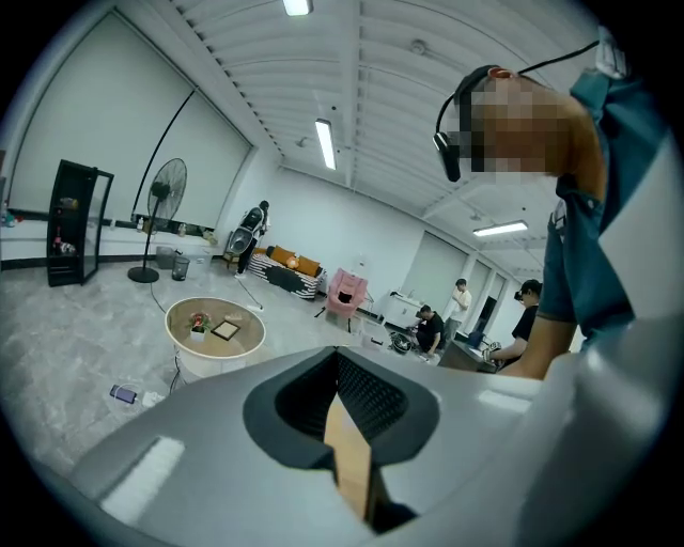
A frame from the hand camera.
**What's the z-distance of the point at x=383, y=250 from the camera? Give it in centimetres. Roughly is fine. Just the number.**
385

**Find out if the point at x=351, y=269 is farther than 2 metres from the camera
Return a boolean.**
True

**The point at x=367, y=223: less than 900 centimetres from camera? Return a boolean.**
True

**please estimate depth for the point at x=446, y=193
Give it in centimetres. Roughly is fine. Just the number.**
250

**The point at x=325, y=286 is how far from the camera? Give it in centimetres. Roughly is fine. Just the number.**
395

